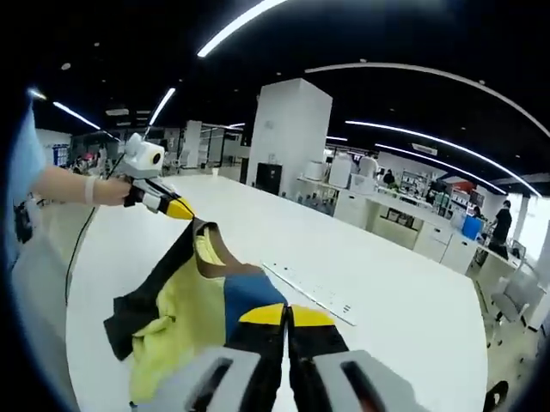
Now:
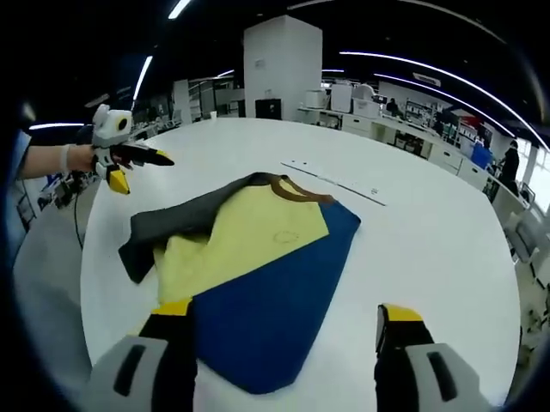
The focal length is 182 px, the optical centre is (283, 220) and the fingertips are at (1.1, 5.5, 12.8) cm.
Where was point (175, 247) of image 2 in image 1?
[151, 349]
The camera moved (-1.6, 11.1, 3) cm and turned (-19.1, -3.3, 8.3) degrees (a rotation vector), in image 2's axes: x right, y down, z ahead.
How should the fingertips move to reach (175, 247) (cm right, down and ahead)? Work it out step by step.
Same point in image 1: (151, 349)
Lens distortion: too large to triangulate
Estimated depth ~ 19.3 cm
Right of the camera ~ -13.2 cm
Down from the camera ~ 3.3 cm
Offset = (right, down, depth) - fingertips = (-13.2, 3.3, 19.3) - (1.1, 5.5, 12.8) = (-14.3, -2.2, 6.5) cm
Is that point where the fingertips would close? no
